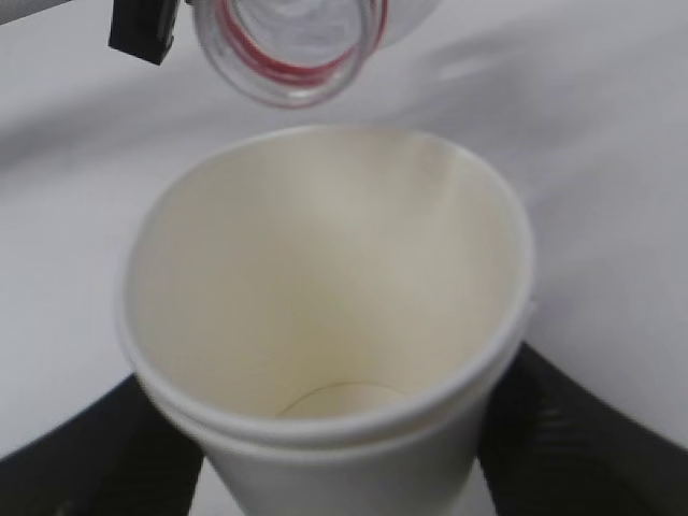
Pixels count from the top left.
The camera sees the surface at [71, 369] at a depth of 238 millimeters.
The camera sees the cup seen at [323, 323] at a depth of 144 millimeters.
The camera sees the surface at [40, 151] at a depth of 373 millimeters.
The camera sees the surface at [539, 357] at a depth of 99 millimeters.
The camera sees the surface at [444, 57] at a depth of 362 millimeters.
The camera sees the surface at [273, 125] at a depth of 344 millimeters.
